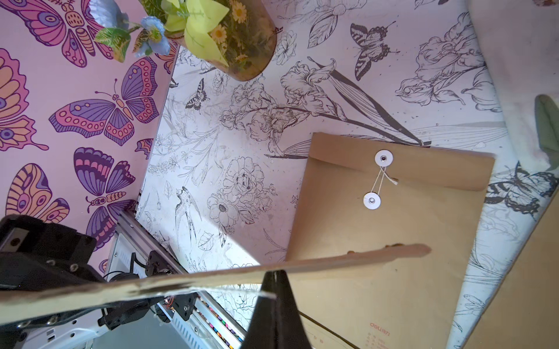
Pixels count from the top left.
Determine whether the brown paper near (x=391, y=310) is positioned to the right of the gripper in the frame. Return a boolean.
true
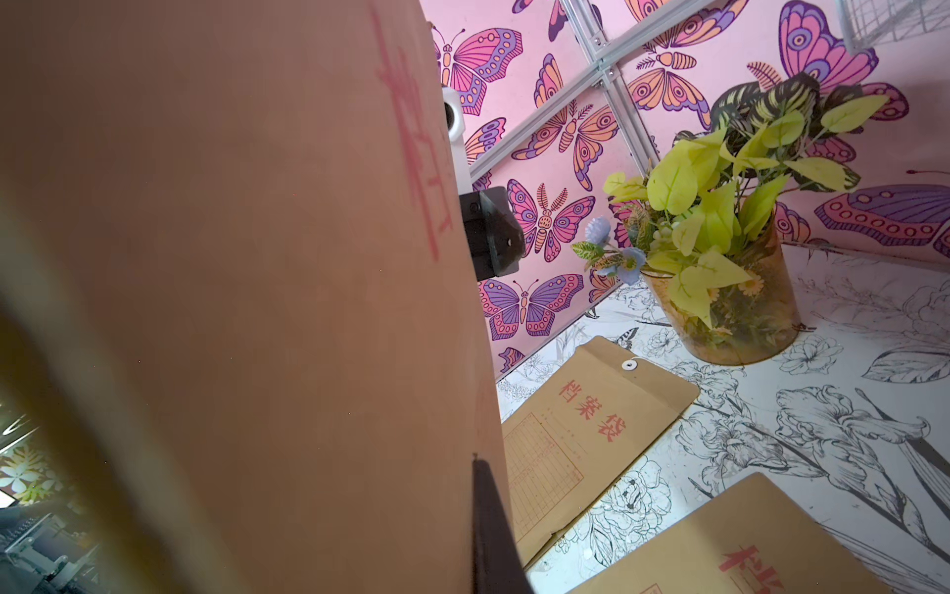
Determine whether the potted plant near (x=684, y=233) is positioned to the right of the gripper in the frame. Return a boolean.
true
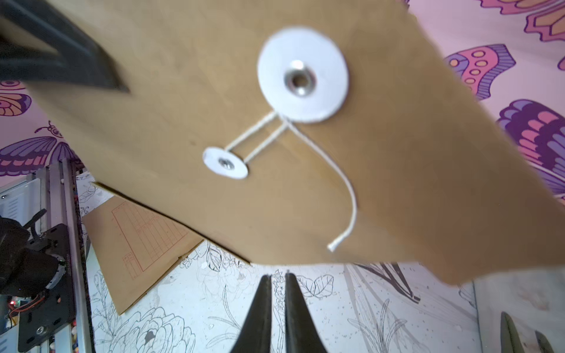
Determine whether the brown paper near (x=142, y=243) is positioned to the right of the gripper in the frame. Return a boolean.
false
